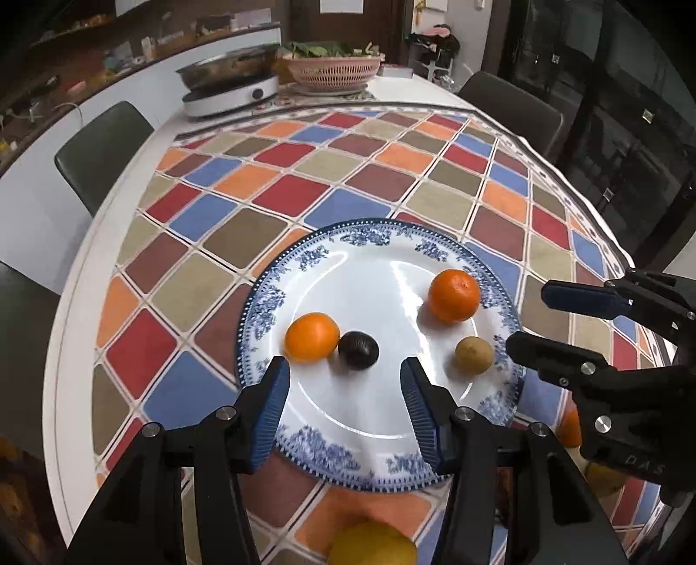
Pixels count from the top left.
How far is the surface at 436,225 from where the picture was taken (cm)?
25.5
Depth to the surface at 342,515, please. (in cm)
12.5
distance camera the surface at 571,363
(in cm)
8.3
